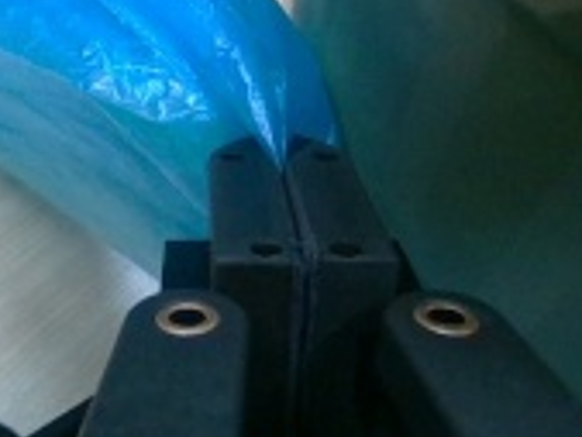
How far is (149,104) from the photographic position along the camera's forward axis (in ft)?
0.440

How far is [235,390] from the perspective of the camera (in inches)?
2.52

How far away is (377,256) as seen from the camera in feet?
0.273

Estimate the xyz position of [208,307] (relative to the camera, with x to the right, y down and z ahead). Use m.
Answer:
(-0.008, 0.009, 0.074)

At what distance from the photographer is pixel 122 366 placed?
0.065 meters

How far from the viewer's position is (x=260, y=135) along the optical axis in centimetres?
12.3

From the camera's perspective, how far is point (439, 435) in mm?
65

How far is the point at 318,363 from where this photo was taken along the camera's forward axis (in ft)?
0.281

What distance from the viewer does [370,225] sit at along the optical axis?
0.090 m

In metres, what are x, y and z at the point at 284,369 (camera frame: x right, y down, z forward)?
(-0.001, 0.017, 0.084)

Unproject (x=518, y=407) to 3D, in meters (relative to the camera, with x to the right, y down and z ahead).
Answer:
(0.019, 0.016, 0.065)

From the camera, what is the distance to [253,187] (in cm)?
9.8
